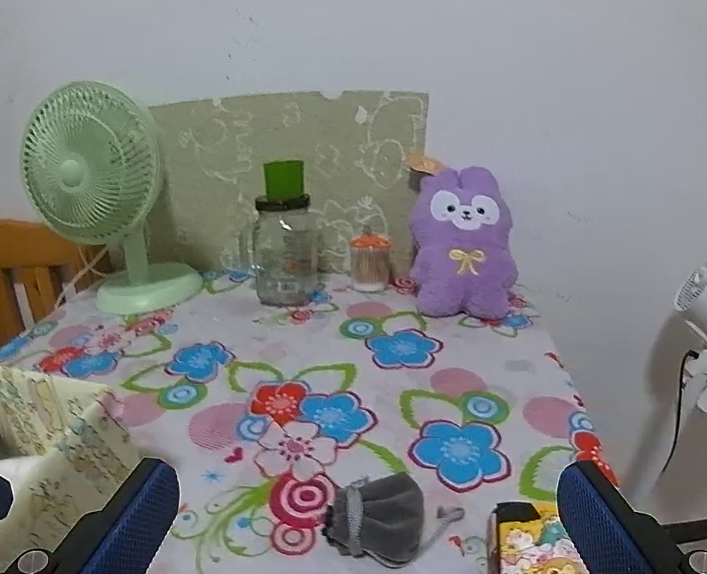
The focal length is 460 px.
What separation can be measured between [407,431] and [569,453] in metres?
0.137

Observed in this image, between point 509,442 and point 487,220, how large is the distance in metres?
0.319

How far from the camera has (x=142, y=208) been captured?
0.534 metres

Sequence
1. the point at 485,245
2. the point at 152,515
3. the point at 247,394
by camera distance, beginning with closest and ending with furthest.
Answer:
the point at 152,515 < the point at 247,394 < the point at 485,245

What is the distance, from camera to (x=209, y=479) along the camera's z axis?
309mm

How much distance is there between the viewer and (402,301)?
61.7 centimetres

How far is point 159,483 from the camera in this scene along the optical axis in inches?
3.78

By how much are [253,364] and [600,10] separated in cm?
69.6

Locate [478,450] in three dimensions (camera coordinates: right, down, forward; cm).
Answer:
(9.9, 12.8, 33.8)

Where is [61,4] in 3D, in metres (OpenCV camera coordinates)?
(-0.536, -0.537, 0.607)

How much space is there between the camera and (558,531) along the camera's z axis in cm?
22.3

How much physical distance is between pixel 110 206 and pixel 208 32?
0.327 metres

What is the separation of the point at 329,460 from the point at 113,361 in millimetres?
297

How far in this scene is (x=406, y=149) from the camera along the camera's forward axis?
0.657m

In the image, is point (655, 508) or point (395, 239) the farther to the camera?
point (655, 508)

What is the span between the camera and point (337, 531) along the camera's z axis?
0.233 m

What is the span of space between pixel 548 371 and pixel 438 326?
0.483ft

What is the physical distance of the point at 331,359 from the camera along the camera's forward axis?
1.564 feet

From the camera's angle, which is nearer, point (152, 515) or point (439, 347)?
point (152, 515)

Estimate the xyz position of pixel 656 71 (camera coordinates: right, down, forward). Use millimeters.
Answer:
(465, -352, 550)

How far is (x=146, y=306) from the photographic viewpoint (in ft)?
1.977

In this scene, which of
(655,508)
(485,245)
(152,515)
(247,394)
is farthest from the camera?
(655,508)

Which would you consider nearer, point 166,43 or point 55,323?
point 55,323
